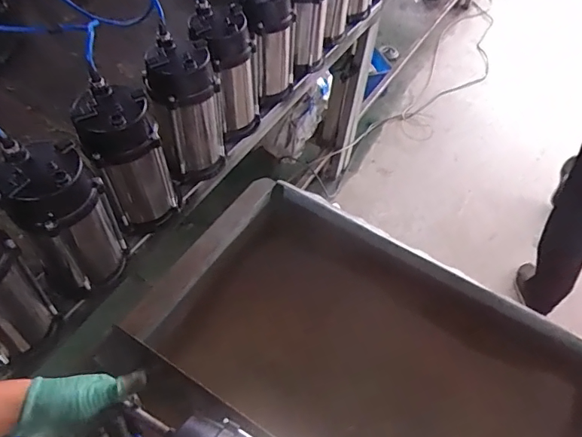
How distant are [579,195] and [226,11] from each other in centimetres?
119.1

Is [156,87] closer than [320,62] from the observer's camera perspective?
Yes

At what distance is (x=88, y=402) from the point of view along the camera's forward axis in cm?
54.4

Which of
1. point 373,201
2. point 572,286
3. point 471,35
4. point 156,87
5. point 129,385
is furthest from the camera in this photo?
point 471,35

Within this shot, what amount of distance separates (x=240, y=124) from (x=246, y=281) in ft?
1.160

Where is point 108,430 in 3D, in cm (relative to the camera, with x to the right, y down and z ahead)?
(-22.7, 26.3, 56.8)

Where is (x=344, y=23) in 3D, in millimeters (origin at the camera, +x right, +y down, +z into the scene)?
(144, -523, 1232)

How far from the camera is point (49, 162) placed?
618mm

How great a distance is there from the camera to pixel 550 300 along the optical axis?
1579 millimetres

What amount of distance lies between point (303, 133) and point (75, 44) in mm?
948

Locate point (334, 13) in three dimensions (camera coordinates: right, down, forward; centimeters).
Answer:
(11.0, -51.6, 115.3)

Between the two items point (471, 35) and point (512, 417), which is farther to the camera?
point (471, 35)

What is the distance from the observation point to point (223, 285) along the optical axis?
1.006 metres

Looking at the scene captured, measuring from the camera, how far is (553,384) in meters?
0.821

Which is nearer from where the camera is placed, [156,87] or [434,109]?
[156,87]

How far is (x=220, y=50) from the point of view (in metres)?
0.838

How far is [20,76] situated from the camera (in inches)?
42.58

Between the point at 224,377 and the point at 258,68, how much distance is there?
0.674 metres

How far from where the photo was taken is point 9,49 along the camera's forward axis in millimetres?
1068

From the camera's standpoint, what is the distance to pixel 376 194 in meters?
2.014

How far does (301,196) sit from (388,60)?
5.517 feet

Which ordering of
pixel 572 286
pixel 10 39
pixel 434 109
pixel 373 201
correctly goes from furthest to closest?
pixel 434 109
pixel 373 201
pixel 572 286
pixel 10 39

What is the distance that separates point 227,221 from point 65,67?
0.601m
